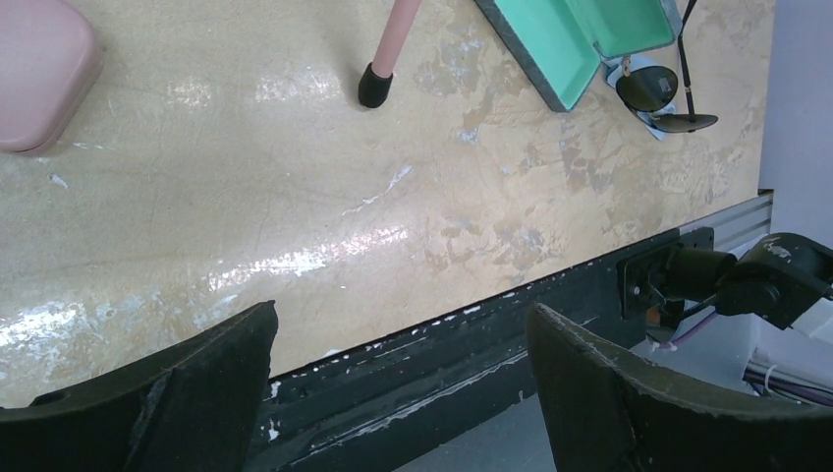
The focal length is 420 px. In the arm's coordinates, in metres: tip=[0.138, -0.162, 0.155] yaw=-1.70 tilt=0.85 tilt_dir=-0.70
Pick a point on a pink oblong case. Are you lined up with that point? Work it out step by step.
Pink oblong case: at (39, 69)
Spot straight below the gripper: (287, 246)
Offset right in the picture: about -0.108 m
Offset up in the picture: about 0.090 m
Picture right, in the arm's axes = (cos(yaw), sin(yaw)) = (cos(-1.70), sin(-1.70)) = (-0.129, -0.992)
Picture up, in the arm's axes = (-sin(yaw), cos(yaw)) = (0.992, -0.129)
Move = offset right * picture right + offset up * picture up = -0.108 * (-0.129, -0.992) + 0.090 * (0.992, -0.129) = (0.103, 0.096) m
New position = tip + move = (0.138, -0.162) + (0.103, 0.096) = (0.241, -0.066) m
Length of the move = sqrt(0.103^2 + 0.096^2) = 0.141 m
Lined up (within 0.02 m)? 0.141 >= 0.02, so no
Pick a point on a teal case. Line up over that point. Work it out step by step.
Teal case: at (581, 40)
Spot straight below the gripper: (287, 246)
Offset right in the picture: about 0.262 m
Offset up in the picture: about 0.166 m
Picture right, in the arm's axes = (cos(yaw), sin(yaw)) = (cos(-1.70), sin(-1.70)) = (-0.129, -0.992)
Picture up, in the arm's axes = (-sin(yaw), cos(yaw)) = (0.992, -0.129)
Move = offset right * picture right + offset up * picture up = 0.262 * (-0.129, -0.992) + 0.166 * (0.992, -0.129) = (0.131, -0.281) m
New position = tip + move = (0.138, -0.162) + (0.131, -0.281) = (0.269, -0.443) m
Length of the move = sqrt(0.131^2 + (-0.281)^2) = 0.310 m
Already lined up (within 0.02 m)? 0.310 >= 0.02, so no
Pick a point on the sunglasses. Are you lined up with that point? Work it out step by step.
Sunglasses: at (657, 95)
Spot straight below the gripper: (287, 246)
Offset right in the picture: about 0.346 m
Offset up in the picture: about 0.124 m
Picture right, in the arm's axes = (cos(yaw), sin(yaw)) = (cos(-1.70), sin(-1.70)) = (-0.129, -0.992)
Picture up, in the arm's axes = (-sin(yaw), cos(yaw)) = (0.992, -0.129)
Move = offset right * picture right + offset up * picture up = 0.346 * (-0.129, -0.992) + 0.124 * (0.992, -0.129) = (0.078, -0.359) m
New position = tip + move = (0.138, -0.162) + (0.078, -0.359) = (0.216, -0.521) m
Length of the move = sqrt(0.078^2 + (-0.359)^2) = 0.367 m
Lined up (within 0.02 m)? 0.367 >= 0.02, so no
